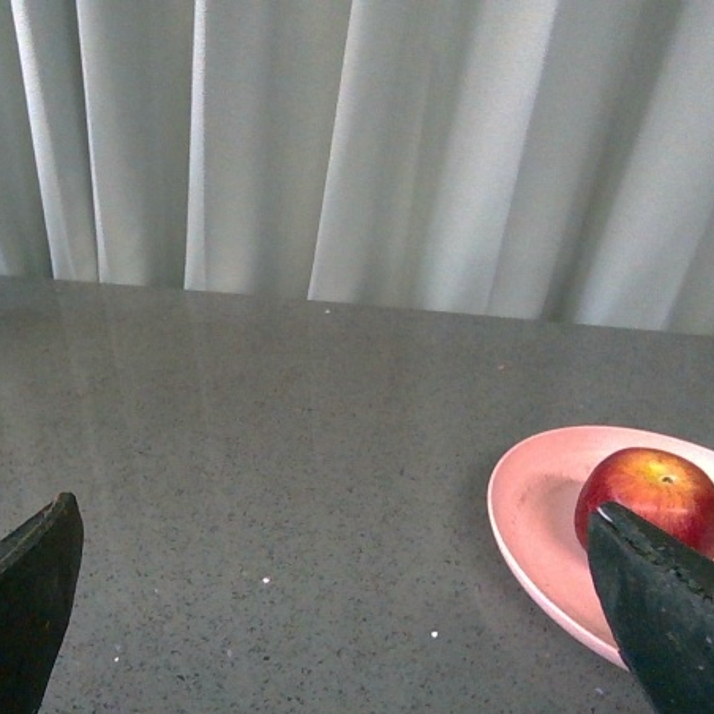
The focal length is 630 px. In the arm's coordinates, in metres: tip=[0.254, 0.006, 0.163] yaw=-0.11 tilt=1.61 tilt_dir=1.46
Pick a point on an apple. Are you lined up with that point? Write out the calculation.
Apple: at (656, 482)
Going straight down, the gripper lands: below the picture
Error right in the picture: about 0.224 m
Error up in the picture: about 0.219 m
Picture right, in the arm's axes = (cos(yaw), sin(yaw)) = (cos(-0.11), sin(-0.11)) = (0.994, -0.110)
Picture up, in the arm's axes = (-sin(yaw), cos(yaw)) = (0.110, 0.994)
Move = error right * picture right + error up * picture up = 0.224 * (0.994, -0.110) + 0.219 * (0.110, 0.994) = (0.247, 0.193) m
Target = tip + move = (0.254, 0.006) + (0.247, 0.193) = (0.501, 0.199) m
Length of the move = sqrt(0.247^2 + 0.193^2) = 0.313 m
Lined up (within 0.02 m)? 0.313 >= 0.02, so no
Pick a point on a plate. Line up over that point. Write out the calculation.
Plate: at (536, 481)
Going straight down, the gripper lands: below the picture
Error right in the picture: about 0.197 m
Error up in the picture: about 0.301 m
Picture right, in the arm's axes = (cos(yaw), sin(yaw)) = (cos(-0.11), sin(-0.11)) = (0.994, -0.110)
Picture up, in the arm's axes = (-sin(yaw), cos(yaw)) = (0.110, 0.994)
Move = error right * picture right + error up * picture up = 0.197 * (0.994, -0.110) + 0.301 * (0.110, 0.994) = (0.229, 0.278) m
Target = tip + move = (0.254, 0.006) + (0.229, 0.278) = (0.483, 0.284) m
Length of the move = sqrt(0.229^2 + 0.278^2) = 0.360 m
Lined up before moving (within 0.02 m)? 0.360 >= 0.02, so no
